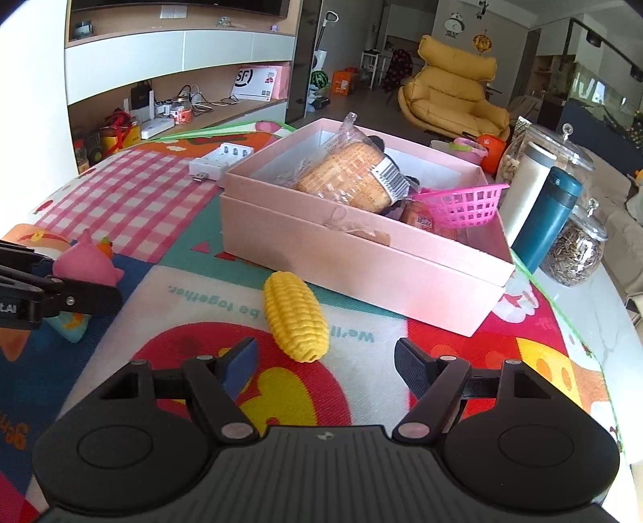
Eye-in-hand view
the spot at (258, 157)–the spot at (368, 280) distance (m): 0.128
the spot at (157, 379)–the spot at (470, 251) distance (m): 0.165
the spot at (533, 118)–the spot at (363, 20) distance (m): 3.179
the spot at (368, 280) distance to camera (m): 0.195
the spot at (258, 157) depth estimate (m): 0.221
closest to lens, the spot at (533, 118) or the spot at (157, 379): spot at (157, 379)
depth to the spot at (412, 277) (m): 0.182
the spot at (363, 20) camera depth (m): 3.697
